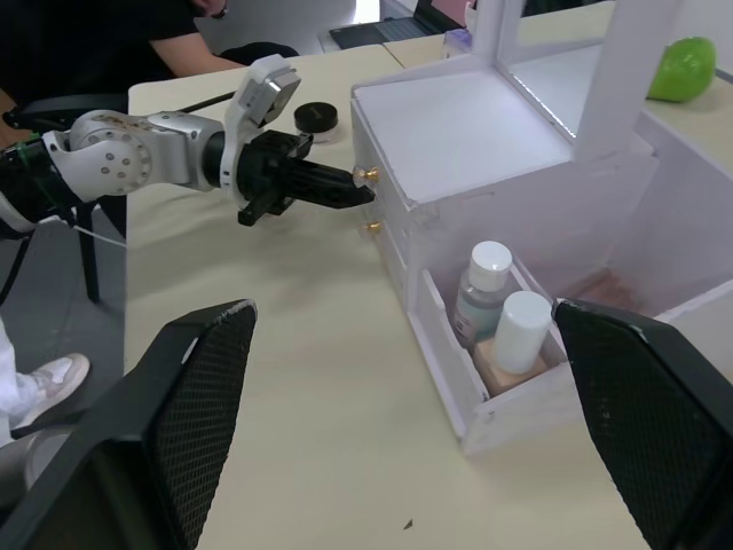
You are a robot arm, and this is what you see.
Checking: how far is the seated person at (113, 29) from my camera right now? [mm] Number only.
Answer:
857
Checking: how far is point (32, 105) from my camera right now? [mm] Number only.
Answer:
877
Checking: how far is point (648, 368) from my camera right now? [mm] Number only.
Answer:
70
Checking: how far is point (408, 325) from my camera right now? [mm] Number only.
Answer:
363
Checking: how far is point (154, 237) from my camera right now? [mm] Number only.
Answer:
434
Checking: how far is point (428, 288) from my camera right now? [mm] Number only.
Answer:
302
